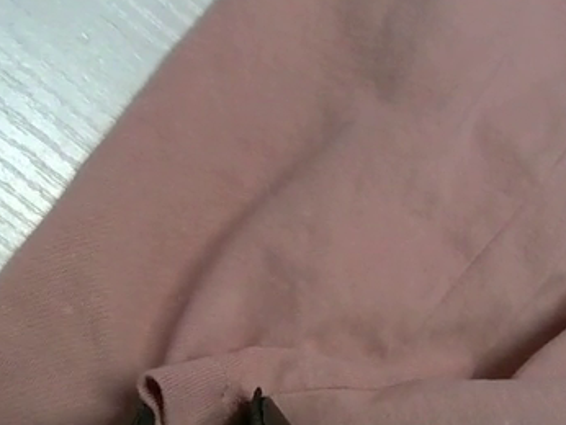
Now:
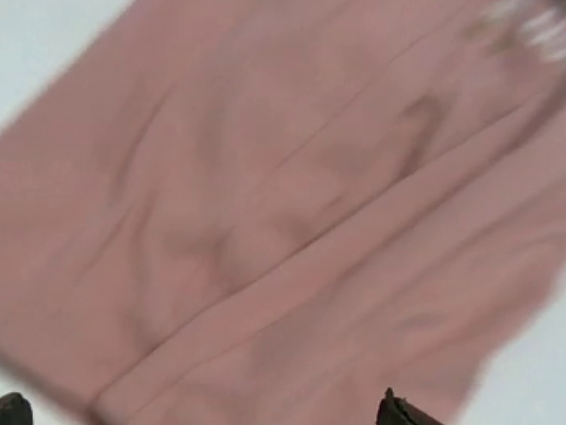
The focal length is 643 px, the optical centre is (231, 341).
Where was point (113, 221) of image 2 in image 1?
out of view
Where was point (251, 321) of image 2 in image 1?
out of view
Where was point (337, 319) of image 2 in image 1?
out of view
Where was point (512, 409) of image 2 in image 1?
out of view
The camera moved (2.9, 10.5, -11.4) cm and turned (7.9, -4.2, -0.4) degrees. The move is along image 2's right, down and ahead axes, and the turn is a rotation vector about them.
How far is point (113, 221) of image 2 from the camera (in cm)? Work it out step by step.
In image 1: out of view, so can't triangulate
Depth ≈ 25.7 cm
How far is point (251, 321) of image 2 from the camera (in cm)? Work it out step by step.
In image 1: out of view, so can't triangulate
Depth ≈ 26.9 cm
